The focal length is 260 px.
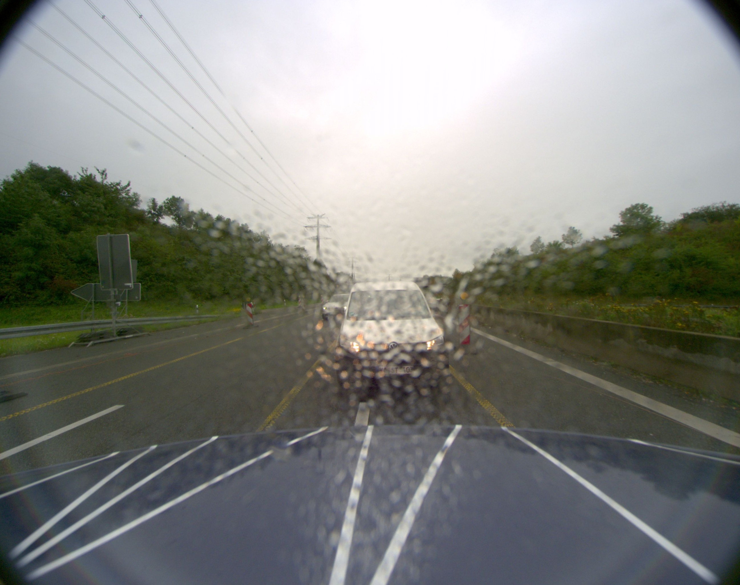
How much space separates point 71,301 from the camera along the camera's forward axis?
2146 centimetres

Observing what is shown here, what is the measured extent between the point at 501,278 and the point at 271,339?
70300mm

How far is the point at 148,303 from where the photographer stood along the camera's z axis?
25286mm

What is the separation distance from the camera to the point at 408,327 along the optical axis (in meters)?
4.23

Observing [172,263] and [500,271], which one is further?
[500,271]

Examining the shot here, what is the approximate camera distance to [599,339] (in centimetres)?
543

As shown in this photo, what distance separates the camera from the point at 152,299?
84.8 ft

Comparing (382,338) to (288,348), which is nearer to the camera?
(382,338)

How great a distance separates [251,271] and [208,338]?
106ft

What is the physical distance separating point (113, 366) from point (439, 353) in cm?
801

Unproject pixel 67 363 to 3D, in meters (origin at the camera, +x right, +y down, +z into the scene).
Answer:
(-8.20, 1.82, 7.01)

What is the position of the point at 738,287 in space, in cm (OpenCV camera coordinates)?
(4653, -102, 3296)

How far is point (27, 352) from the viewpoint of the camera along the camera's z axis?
788 cm

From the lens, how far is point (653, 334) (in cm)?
479

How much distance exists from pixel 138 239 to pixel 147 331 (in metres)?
20.3

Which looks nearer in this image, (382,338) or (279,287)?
(382,338)

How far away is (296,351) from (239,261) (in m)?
39.5

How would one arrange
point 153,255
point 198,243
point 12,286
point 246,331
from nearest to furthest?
point 246,331 < point 12,286 < point 153,255 < point 198,243

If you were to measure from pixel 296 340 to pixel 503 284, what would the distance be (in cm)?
6700

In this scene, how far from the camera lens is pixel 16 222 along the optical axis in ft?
71.3

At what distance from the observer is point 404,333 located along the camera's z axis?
4.18 metres

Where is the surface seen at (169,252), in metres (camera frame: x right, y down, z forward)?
(-22.35, -4.68, 28.79)

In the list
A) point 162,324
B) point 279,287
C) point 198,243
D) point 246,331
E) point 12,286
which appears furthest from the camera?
point 279,287
